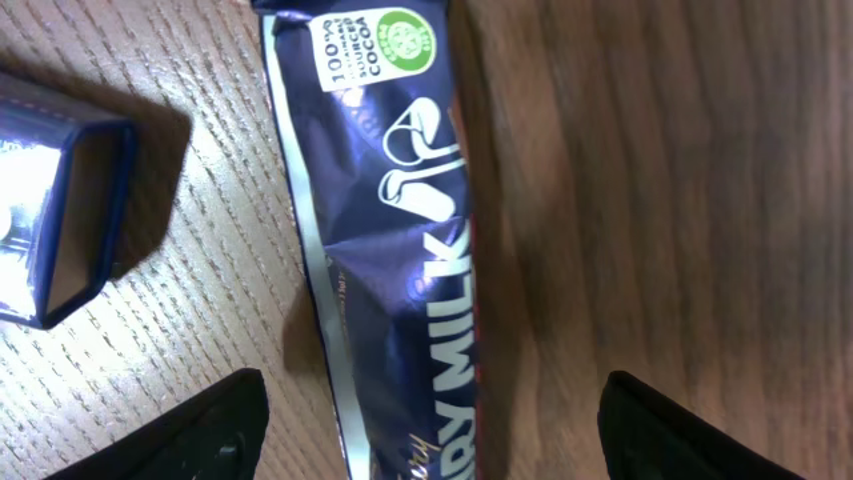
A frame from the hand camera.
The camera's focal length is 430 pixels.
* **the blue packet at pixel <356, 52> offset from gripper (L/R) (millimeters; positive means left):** 10
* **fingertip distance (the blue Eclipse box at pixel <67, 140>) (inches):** 3.1
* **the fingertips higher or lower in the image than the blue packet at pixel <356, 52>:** lower
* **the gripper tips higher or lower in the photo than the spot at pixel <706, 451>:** higher
